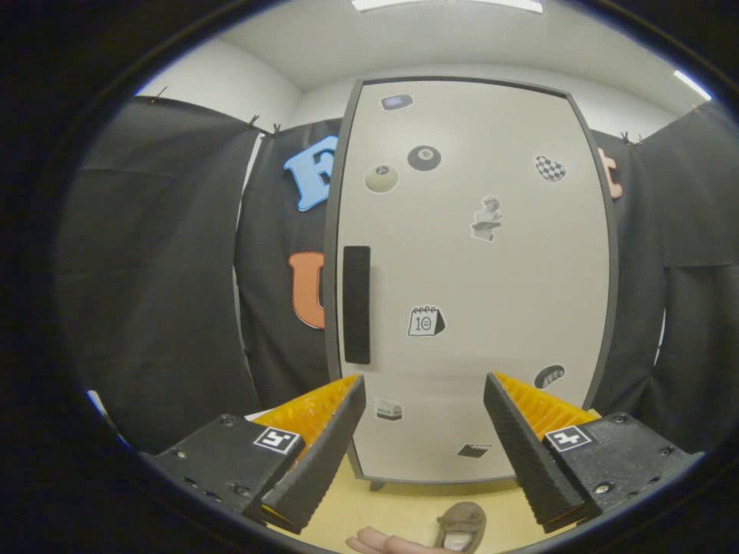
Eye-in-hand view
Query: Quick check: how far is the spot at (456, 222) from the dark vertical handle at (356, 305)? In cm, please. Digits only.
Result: 16.1
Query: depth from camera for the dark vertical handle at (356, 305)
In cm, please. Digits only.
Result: 29.4
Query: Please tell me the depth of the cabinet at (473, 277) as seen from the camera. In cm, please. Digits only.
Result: 27.1
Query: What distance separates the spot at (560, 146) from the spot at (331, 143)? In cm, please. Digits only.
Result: 95.8
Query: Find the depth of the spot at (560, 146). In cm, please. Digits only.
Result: 22.3
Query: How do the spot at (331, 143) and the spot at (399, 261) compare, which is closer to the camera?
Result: spot at (399, 261)
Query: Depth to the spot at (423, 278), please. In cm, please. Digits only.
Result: 28.8
